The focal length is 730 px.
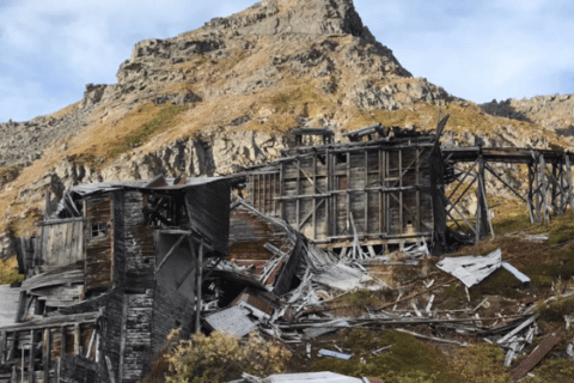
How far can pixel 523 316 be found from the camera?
34480 mm

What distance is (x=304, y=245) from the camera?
1857 inches

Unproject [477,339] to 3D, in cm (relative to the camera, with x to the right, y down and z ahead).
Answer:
(919, 711, 3415)

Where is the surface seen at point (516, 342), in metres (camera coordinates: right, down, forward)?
(10.61, 7.00, 32.73)

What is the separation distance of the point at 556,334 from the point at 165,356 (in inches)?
687

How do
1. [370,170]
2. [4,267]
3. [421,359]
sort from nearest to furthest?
1. [421,359]
2. [370,170]
3. [4,267]

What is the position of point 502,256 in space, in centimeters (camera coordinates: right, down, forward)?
(1281, 387, 4243)

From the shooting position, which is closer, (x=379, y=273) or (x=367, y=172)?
(x=379, y=273)

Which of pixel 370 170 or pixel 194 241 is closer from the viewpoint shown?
pixel 194 241

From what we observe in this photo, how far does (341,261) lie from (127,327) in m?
22.1

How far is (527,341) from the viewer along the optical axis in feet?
107

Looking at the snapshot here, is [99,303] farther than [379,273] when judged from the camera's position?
No

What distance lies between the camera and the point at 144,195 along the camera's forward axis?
3261cm

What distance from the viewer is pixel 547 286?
38.5m

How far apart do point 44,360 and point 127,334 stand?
3920 mm

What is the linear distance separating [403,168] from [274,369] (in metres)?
29.7

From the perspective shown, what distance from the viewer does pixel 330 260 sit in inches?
1916

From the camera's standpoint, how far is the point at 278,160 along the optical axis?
60263mm

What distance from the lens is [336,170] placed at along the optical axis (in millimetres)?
56460

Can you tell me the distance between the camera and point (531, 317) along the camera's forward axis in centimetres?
3412

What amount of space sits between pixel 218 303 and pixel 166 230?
22.4ft

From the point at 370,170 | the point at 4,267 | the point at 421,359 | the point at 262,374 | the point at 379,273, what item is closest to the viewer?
the point at 262,374

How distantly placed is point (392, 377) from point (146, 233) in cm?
1216
